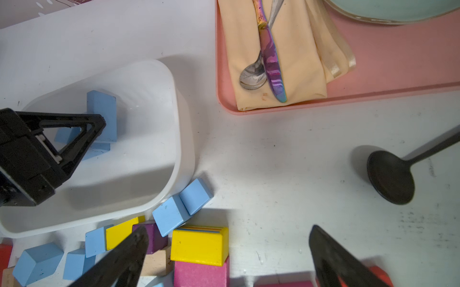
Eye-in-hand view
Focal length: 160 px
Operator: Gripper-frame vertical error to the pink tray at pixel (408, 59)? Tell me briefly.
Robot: Shift 0.085 m up.
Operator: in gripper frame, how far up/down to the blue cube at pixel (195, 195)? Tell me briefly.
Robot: It's 0.052 m down.
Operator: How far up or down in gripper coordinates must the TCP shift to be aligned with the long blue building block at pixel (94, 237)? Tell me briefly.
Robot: You'd move 0.111 m down.
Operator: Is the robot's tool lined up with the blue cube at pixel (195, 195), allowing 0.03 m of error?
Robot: no
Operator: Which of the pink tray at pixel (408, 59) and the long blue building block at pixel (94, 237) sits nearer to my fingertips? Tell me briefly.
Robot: The long blue building block is nearer.
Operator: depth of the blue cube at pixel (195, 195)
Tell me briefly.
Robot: The depth is 0.194 m.
